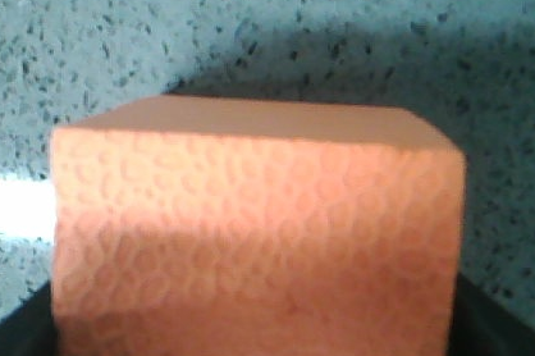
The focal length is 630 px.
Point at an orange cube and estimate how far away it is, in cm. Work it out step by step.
Position in the image: (256, 263)
Edge pixels: (54, 274), (456, 274)
Size in pixels = 456 − 54 = 402 px
Physical size ≈ 5.8 cm
Depth = focal length × physical size ÷ size in pixels = 630 × 5.8 ÷ 402 = 9.1 cm
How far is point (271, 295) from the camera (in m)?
0.091
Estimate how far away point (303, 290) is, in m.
0.091
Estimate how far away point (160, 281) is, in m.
0.093
